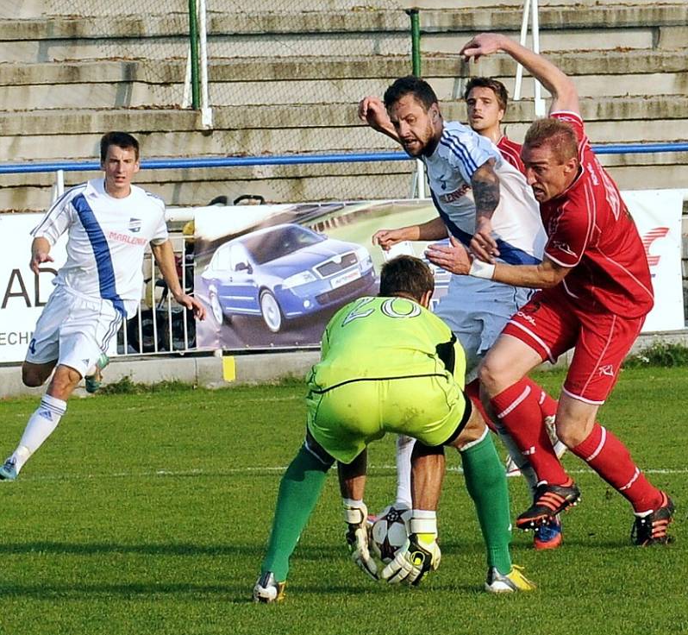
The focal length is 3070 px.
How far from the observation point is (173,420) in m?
26.1

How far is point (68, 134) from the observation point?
3956 centimetres

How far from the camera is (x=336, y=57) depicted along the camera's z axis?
4375cm

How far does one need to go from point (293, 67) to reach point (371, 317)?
31.2m

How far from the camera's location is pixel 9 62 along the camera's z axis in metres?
42.7

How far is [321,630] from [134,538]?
185 inches

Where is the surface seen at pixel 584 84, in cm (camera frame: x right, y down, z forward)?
(333, -324, 4262)

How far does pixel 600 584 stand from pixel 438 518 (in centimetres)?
357

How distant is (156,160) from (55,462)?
11.9 m

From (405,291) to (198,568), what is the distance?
2231mm

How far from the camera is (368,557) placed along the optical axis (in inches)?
459

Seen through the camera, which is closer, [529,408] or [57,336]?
[529,408]

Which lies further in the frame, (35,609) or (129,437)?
(129,437)

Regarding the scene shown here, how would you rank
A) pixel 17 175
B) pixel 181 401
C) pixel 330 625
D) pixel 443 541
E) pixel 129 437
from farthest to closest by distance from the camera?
pixel 17 175 > pixel 181 401 > pixel 129 437 > pixel 443 541 > pixel 330 625

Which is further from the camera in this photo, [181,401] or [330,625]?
[181,401]

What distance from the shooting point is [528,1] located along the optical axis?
132 ft

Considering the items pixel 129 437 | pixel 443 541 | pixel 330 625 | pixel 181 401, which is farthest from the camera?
pixel 181 401

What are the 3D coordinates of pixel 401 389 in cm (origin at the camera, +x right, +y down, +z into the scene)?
(21, 26, 1106)

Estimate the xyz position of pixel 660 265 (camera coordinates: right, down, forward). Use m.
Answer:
(3.20, -0.53, 31.00)

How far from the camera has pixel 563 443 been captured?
46.8ft

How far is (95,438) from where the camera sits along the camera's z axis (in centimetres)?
2406

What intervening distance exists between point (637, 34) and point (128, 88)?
7641mm

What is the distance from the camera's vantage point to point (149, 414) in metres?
27.0
